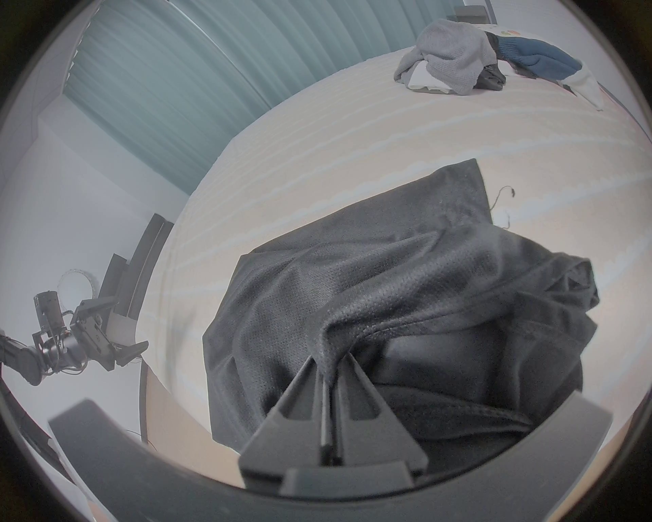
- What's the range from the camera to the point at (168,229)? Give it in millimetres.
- It's about 1664 mm away.
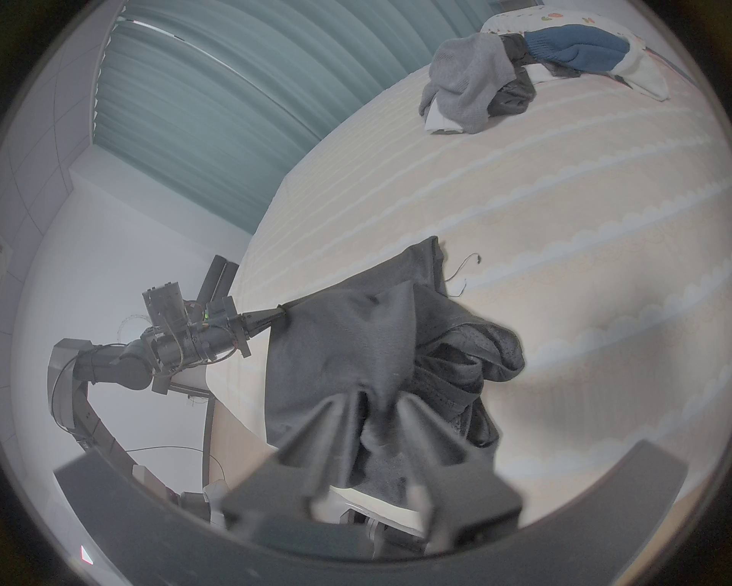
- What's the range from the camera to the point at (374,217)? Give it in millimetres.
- It's about 299 mm away.
